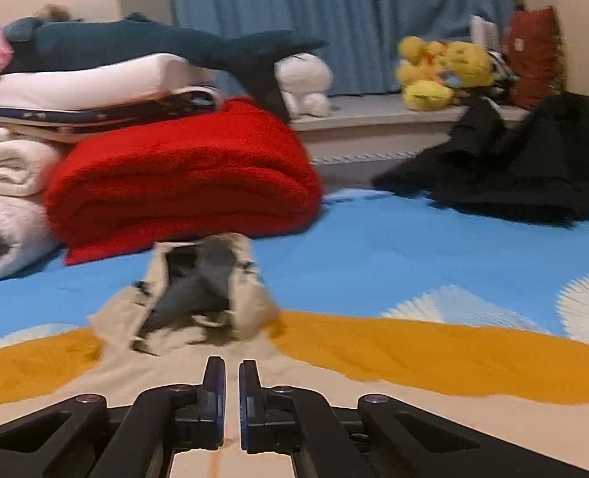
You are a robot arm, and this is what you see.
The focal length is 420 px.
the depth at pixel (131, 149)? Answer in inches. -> 29.3 in.
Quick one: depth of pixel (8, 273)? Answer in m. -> 0.796 m.
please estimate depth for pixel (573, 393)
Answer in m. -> 0.352 m.
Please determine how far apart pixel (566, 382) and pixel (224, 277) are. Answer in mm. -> 432 mm.
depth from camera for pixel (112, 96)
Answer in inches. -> 32.0 in.
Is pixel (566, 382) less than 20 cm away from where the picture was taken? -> No.
